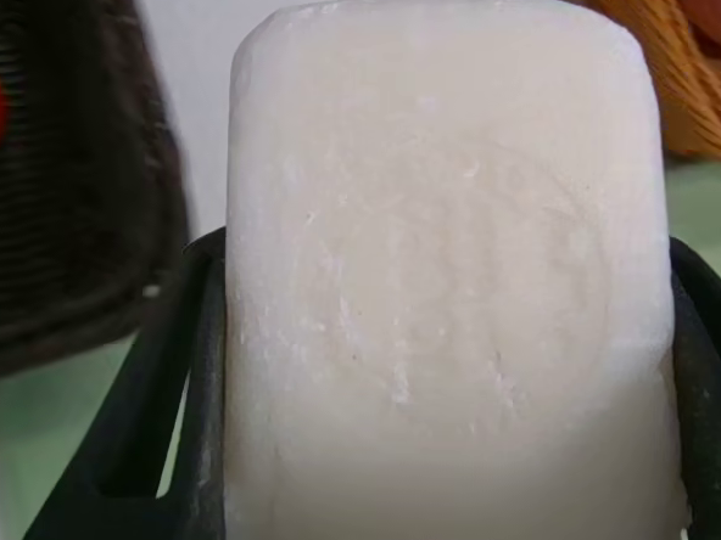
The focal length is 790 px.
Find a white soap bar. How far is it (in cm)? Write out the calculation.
Location: (454, 493)
Edge pixels: (228, 324), (671, 309)
Apparent size = √((671 − 228)² + (324 − 309)²) = 443 px
Physical size ≈ 5.4 cm
Distance = focal length × physical size / apparent size = 790 × 5.4 / 443 = 9.6 cm
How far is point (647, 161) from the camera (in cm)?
9.9
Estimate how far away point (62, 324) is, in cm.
24.1
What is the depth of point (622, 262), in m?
0.09
